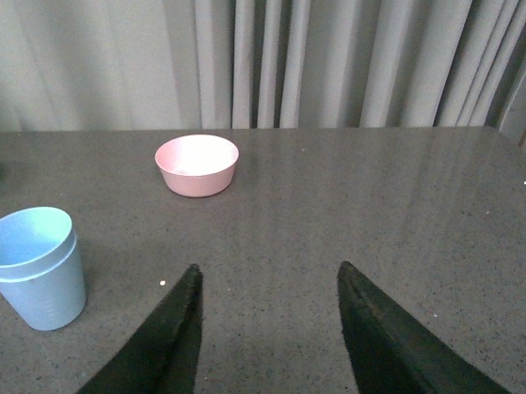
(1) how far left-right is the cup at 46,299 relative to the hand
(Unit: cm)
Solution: Left: 17.0 cm
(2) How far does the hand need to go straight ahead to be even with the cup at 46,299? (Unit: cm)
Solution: 14.8 cm
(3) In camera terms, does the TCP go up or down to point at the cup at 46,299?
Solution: Down
